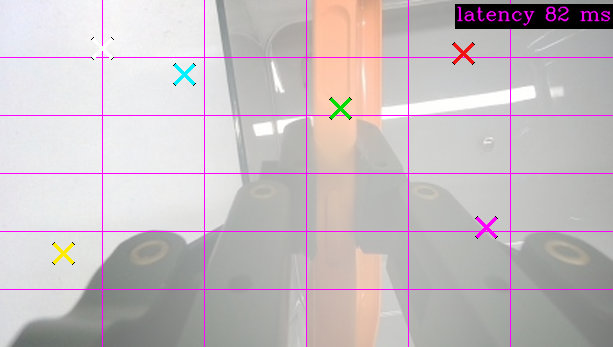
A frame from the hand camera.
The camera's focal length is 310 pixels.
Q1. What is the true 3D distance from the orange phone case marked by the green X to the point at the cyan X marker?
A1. The actual distance between the orange phone case marked by the green X and the point at the cyan X marker is close to 11 centimeters.

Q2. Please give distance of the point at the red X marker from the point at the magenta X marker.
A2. The Euclidean distance from the point at the red X marker to the point at the magenta X marker measures 9 centimeters.

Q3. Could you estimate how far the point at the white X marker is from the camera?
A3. From the lens, the point at the white X marker is about 17 centimeters away.

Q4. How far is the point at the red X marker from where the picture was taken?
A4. As far as I can tell, the point at the red X marker is 17 centimeters from the camera.

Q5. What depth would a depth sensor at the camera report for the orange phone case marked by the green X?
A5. The orange phone case marked by the green X sits 9 centimeters from the camera.

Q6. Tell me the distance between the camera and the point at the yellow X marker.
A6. From the lens, the point at the yellow X marker is about 17 centimeters away.

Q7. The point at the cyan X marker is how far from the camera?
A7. The point at the cyan X marker lies at roughly 17 centimeters from the camera.

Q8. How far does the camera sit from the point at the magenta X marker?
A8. Looking through the camera, the point at the magenta X marker is about 17 centimeters away.

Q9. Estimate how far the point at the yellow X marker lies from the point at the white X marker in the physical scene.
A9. The segment joining the point at the white X marker and the point at the yellow X marker has a length of 11 centimeters.

